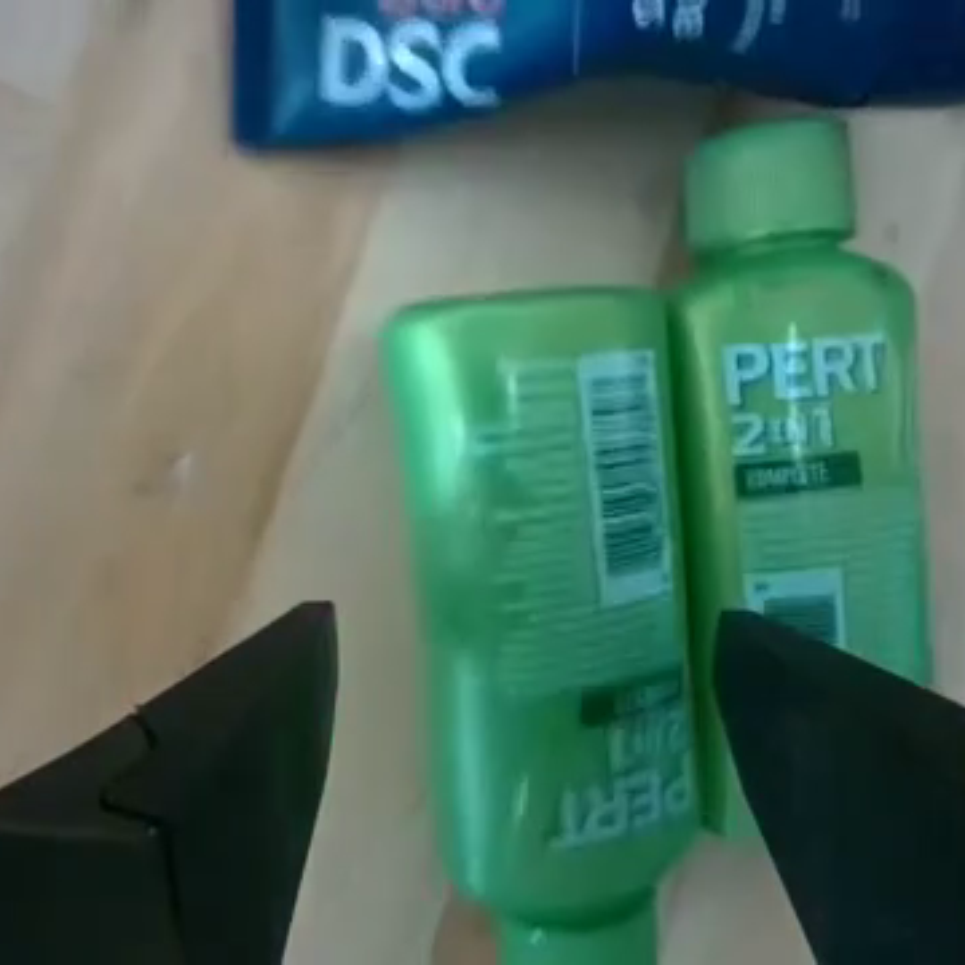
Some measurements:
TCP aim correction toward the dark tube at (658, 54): right: 1.5 centimetres, up: 6.9 centimetres
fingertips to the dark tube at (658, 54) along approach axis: 2.0 centimetres
